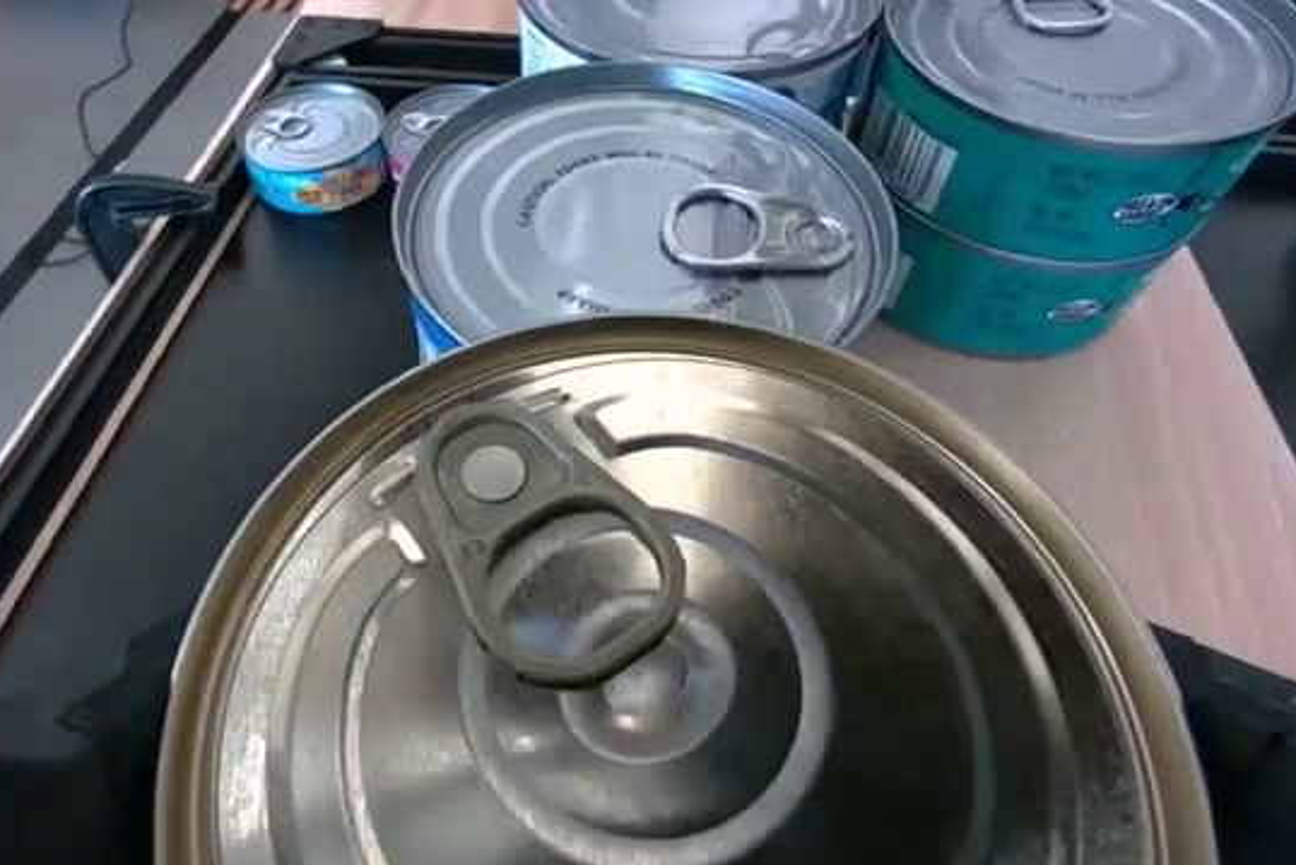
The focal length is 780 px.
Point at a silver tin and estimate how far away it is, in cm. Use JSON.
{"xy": [550, 177], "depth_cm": 14.3}
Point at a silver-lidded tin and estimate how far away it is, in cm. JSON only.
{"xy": [791, 44], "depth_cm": 16.9}
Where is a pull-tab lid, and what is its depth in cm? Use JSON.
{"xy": [1102, 71], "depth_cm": 16.2}
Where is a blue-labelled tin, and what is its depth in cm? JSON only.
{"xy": [1070, 121], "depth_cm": 15.3}
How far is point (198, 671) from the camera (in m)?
0.068
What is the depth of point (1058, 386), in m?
0.192
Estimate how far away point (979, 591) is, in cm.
7.6
